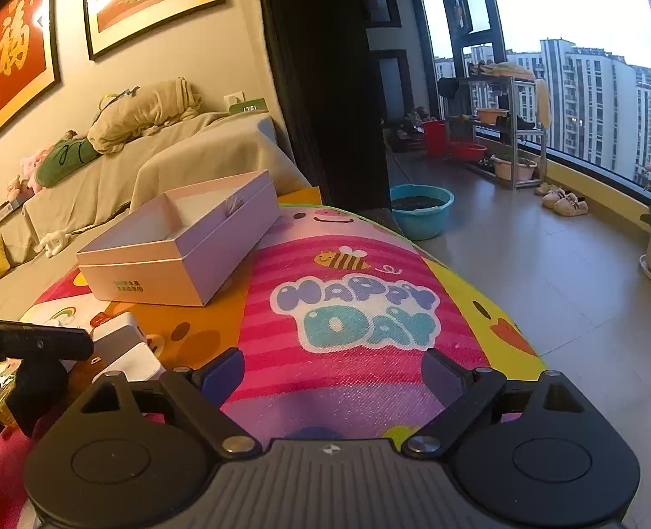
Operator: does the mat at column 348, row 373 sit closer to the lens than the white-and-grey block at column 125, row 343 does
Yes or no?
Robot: Yes.
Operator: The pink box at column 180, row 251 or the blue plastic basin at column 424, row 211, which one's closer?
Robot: the pink box
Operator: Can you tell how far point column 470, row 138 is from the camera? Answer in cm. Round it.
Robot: Around 241 centimetres.
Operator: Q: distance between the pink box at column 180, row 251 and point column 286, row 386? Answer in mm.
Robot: I'd say 143 millimetres.
